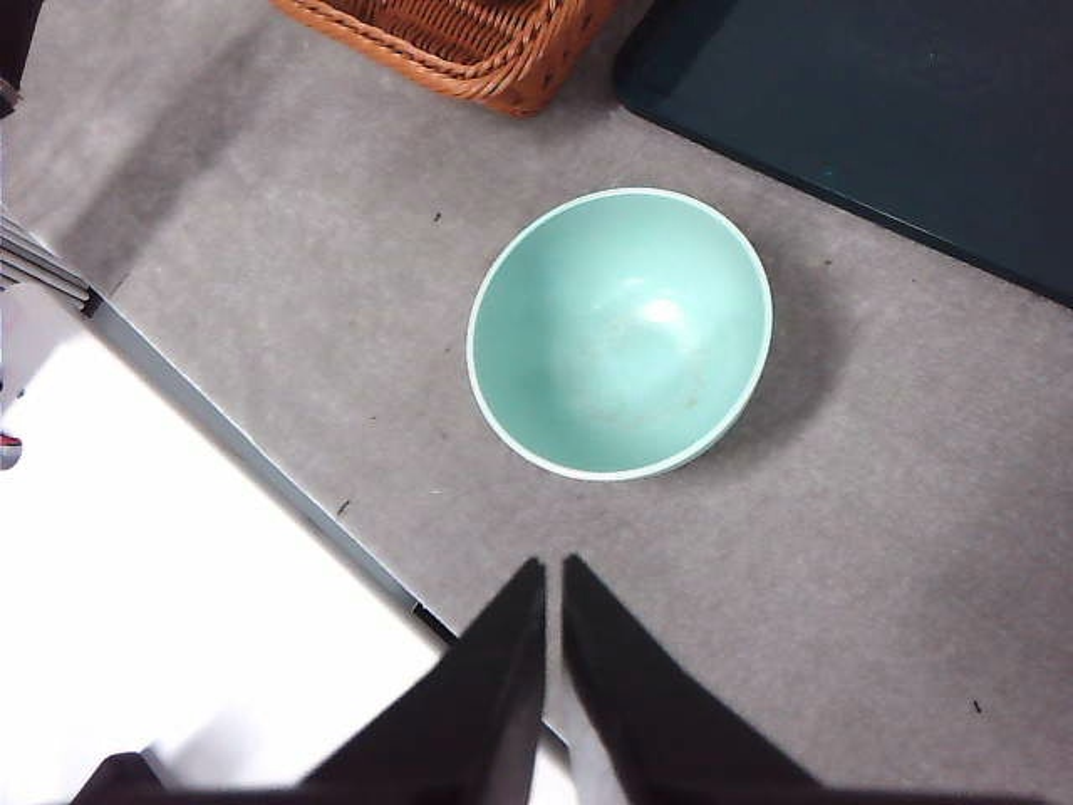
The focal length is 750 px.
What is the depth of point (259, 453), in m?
0.396
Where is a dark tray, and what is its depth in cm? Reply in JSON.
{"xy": [872, 101], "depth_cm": 34.0}
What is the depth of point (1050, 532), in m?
0.272
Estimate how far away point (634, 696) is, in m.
0.080
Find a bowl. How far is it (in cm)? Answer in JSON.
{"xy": [621, 329], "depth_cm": 34.5}
